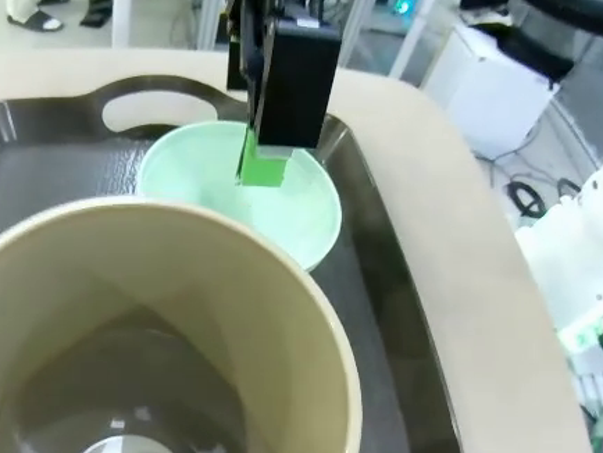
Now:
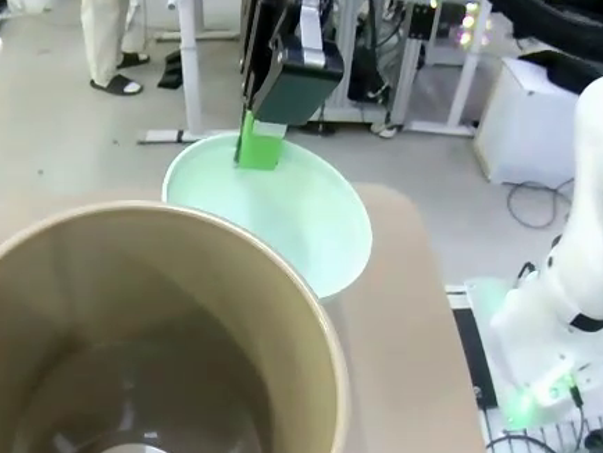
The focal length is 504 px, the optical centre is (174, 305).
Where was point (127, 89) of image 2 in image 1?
[46, 26]
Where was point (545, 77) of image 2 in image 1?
[495, 46]
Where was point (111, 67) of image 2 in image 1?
[30, 4]
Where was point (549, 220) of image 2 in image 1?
[487, 188]
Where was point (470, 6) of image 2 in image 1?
out of view
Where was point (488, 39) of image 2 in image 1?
[433, 8]
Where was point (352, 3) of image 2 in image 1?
out of view
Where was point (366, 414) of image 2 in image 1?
[451, 345]
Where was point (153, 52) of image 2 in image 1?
out of view
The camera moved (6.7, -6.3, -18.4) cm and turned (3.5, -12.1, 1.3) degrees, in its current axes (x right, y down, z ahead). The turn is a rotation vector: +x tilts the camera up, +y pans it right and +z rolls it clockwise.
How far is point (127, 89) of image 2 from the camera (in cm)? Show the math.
Same point in image 1: (46, 26)
Lens distortion: too large to triangulate
Depth ≈ 223.7 cm
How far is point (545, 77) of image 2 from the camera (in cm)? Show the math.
Same point in image 1: (495, 46)
Lens distortion: too large to triangulate
Depth ≈ 143.0 cm
